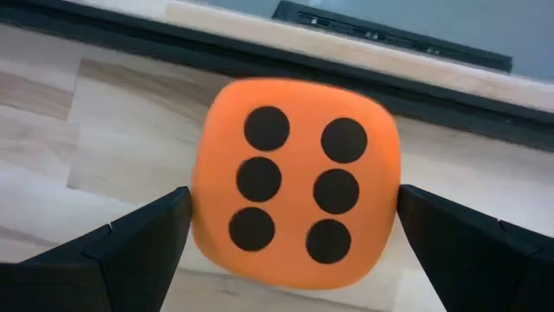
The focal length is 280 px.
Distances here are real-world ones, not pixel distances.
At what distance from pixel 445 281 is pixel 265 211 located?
6.0 centimetres

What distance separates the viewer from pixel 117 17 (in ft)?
0.549

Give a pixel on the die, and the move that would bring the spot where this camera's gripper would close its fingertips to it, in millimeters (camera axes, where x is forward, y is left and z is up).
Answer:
(297,181), offset (-6, 2, 9)

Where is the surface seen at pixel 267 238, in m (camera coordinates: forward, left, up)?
(0.103, 0.002, -0.030)

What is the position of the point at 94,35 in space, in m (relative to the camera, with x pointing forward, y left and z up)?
(0.169, 0.108, 0.073)

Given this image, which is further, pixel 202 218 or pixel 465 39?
pixel 465 39

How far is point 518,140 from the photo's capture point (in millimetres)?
171

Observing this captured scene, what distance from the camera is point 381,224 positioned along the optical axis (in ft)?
0.340

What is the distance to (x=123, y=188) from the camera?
188 millimetres

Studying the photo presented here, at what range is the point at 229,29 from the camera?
174 mm

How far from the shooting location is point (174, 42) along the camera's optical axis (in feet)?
0.544

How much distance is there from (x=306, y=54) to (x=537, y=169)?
16.5 centimetres

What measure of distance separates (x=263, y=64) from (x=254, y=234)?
10.3cm

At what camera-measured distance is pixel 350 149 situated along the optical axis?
10.3 cm

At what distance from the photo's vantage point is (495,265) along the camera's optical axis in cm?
6.6

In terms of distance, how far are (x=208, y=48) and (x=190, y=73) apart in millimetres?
26

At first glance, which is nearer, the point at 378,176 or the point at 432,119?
the point at 378,176

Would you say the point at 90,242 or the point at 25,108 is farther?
the point at 25,108
